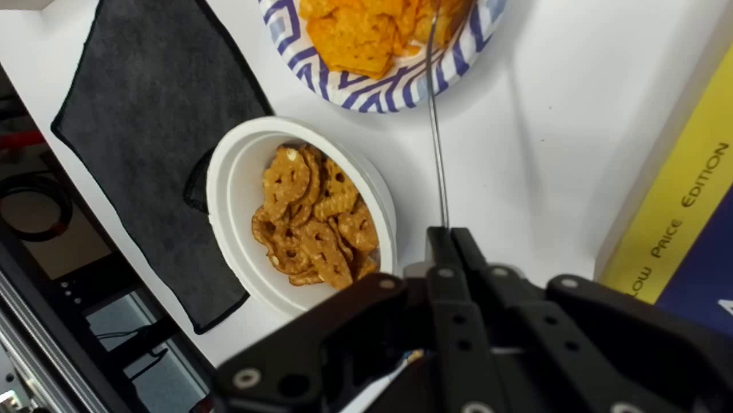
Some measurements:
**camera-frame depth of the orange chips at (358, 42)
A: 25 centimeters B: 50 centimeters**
A

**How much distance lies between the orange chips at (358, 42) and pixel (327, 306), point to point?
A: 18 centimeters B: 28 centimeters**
A

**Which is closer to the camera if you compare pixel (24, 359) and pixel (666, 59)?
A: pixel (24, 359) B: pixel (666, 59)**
B

